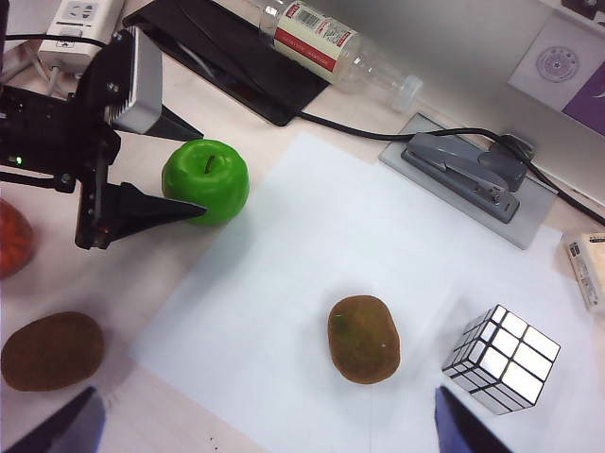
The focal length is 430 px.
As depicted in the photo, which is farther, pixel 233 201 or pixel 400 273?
pixel 400 273

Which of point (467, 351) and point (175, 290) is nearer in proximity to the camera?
point (467, 351)

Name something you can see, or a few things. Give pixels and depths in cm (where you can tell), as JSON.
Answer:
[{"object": "white paper sheet", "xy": [312, 265], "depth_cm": 42.3}, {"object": "black-and-white mirror cube", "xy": [501, 359]}, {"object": "power strip", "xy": [85, 19], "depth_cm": 49.8}, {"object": "grey stapler", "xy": [463, 176], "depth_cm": 46.9}]

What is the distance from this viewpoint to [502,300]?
0.423 metres

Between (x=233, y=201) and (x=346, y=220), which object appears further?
(x=346, y=220)

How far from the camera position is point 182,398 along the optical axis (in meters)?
0.358

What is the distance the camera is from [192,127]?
39.4cm

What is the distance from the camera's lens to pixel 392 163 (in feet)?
1.595

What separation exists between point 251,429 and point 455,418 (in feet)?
1.000

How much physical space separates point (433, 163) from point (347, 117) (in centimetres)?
11.9

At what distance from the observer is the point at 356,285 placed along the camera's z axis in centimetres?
41.7

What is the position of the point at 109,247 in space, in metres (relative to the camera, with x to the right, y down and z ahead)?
(-0.191, 0.022, 0.415)

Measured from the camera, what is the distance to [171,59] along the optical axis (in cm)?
53.8

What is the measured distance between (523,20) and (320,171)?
0.780 feet

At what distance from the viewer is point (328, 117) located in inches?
20.31

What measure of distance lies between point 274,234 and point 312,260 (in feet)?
0.154

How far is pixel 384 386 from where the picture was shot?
375mm

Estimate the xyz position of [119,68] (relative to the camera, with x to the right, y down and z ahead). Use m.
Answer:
(-0.117, -0.098, 0.269)
